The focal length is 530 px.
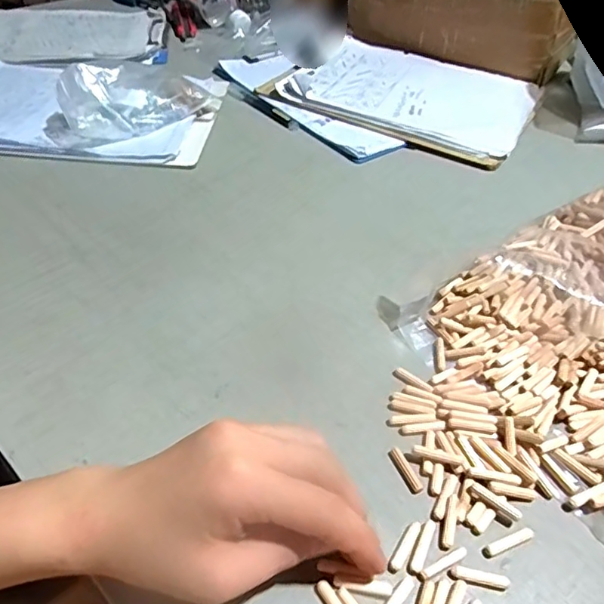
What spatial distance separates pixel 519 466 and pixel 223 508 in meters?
0.191

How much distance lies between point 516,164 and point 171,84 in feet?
1.364

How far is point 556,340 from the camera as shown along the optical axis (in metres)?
0.397

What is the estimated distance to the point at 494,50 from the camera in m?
0.749

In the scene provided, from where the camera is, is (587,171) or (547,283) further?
(587,171)

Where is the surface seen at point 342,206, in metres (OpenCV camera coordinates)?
(0.040, -0.095, 0.527)

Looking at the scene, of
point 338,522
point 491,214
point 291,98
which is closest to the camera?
point 338,522

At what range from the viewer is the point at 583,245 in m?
0.449

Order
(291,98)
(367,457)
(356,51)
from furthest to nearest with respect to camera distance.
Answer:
(356,51) → (291,98) → (367,457)

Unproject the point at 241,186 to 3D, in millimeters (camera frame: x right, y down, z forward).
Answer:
(-62, -119, 543)

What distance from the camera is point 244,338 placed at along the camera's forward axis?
39.6 cm

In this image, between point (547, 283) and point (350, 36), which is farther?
point (350, 36)

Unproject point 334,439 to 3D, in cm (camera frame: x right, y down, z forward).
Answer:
(2.1, 8.8, 34.1)

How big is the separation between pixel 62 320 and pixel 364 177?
335mm

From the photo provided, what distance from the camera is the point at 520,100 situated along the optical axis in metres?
0.714

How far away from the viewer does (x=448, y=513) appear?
30.2 centimetres

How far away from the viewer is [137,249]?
0.470 m

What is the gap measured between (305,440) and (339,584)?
0.076 metres

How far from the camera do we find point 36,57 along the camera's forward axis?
0.766m

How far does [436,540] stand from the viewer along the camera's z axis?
0.293 metres

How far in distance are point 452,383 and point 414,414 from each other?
0.039 m

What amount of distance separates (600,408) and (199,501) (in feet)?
0.914

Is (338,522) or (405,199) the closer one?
(338,522)
